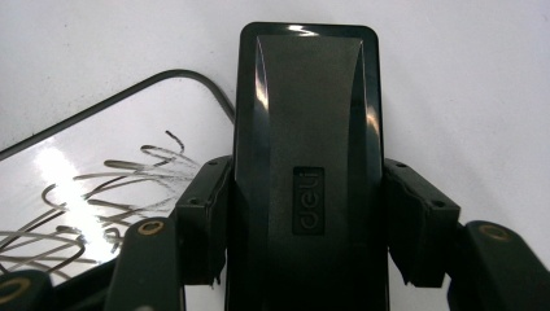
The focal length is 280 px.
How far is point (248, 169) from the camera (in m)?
0.080
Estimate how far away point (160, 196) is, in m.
0.112
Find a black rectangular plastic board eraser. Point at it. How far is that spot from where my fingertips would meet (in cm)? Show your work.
Where the fingertips would meet: at (296, 171), depth ≈ 11.2 cm
Black rectangular plastic board eraser: at (308, 249), depth ≈ 7.7 cm
Ahead = object depth - fingertip depth = 7.7 - 11.2 = -3.5 cm
Right of the fingertips ≈ 0.0 cm
Down from the fingertips ≈ 1.9 cm
Distance = √(ahead² + right² + down²) = √((-3.5)² + 0.0² + 1.9²) = 4.0 cm
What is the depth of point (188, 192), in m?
0.070
